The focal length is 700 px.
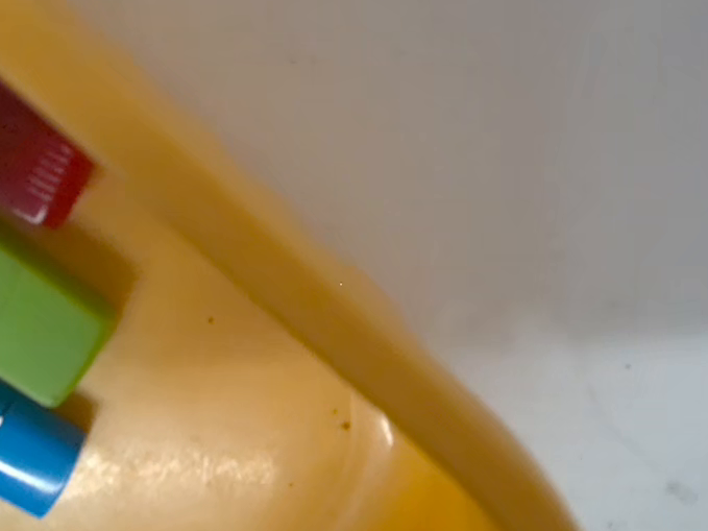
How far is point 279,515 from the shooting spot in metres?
0.140

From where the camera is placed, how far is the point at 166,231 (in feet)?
0.394

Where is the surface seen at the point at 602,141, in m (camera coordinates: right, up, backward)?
(0.041, 0.020, -0.122)

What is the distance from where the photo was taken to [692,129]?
0.122m

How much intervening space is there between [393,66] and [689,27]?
48mm

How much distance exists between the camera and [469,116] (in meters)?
0.118

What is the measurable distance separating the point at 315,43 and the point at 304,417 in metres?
0.064

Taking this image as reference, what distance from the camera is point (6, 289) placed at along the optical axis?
11.2 centimetres

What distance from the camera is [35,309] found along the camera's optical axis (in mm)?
114

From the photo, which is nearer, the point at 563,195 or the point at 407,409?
the point at 407,409

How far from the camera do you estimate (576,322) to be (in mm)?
131

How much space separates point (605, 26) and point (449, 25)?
25 millimetres

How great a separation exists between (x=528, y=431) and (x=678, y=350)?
0.030 metres

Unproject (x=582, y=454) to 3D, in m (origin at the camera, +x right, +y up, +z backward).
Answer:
(0.043, -0.033, -0.140)

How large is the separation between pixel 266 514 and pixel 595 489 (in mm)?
64

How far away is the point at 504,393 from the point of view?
5.30 inches

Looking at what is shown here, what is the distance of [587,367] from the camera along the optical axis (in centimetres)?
13.4

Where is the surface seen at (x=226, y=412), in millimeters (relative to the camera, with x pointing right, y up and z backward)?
(-24, -26, -132)
